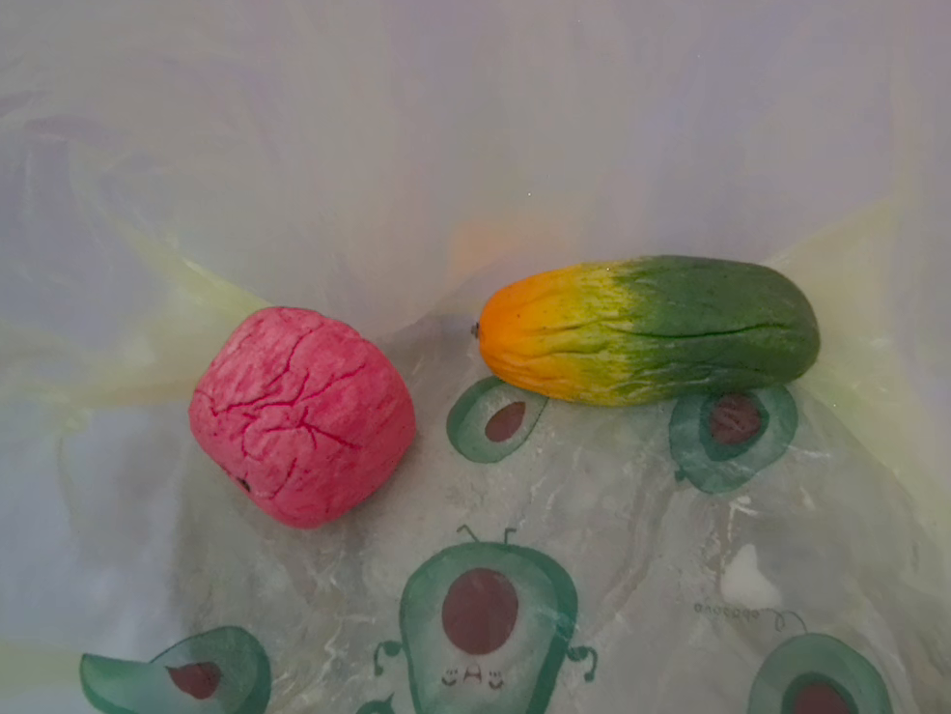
Imagine someone sliding the pink round seen at (299, 417) over to the bag seen at (512, 654). Right or left, in the image?
1: left 2: right
Answer: 2
Should the bag seen at (512, 654) go down or up in the frame in order to reach the pink round seen at (299, 417)?
1: up 2: down
Answer: 1
Is the pink round seen at (299, 417) too wide to grasp if the fingers open to 0.1 m?
1: Yes 2: No
Answer: 2
